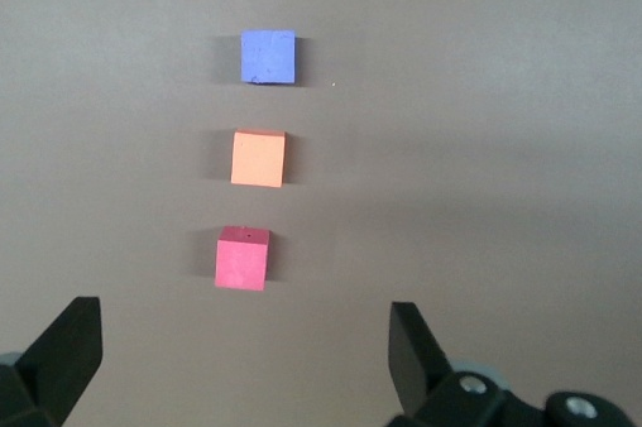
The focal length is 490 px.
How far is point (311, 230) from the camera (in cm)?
64.7
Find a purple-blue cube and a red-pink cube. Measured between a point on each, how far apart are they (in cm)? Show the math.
Purple-blue cube: pixel (268, 49), depth ≈ 56.2 cm
Red-pink cube: pixel (240, 245), depth ≈ 59.3 cm
Offset across the image ≈ 23.3 cm
Depth offset = 59.3 - 56.2 = 3.1 cm
Total distance = √(offset across the image² + depth offset²) = √(23.3² + 3.1²) = 23.5 cm
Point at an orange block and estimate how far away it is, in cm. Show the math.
Pixel: (257, 148)
Edges: (256, 184), (260, 130)
Span in the image = √((260 - 256)² + (184 - 130)²) = 54 px
True span ≈ 6.4 cm
Depth = focal length × true span / span in the image = 490 × 6.4 / 54 = 58.1 cm
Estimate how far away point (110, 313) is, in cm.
66.9
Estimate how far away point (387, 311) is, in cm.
65.8
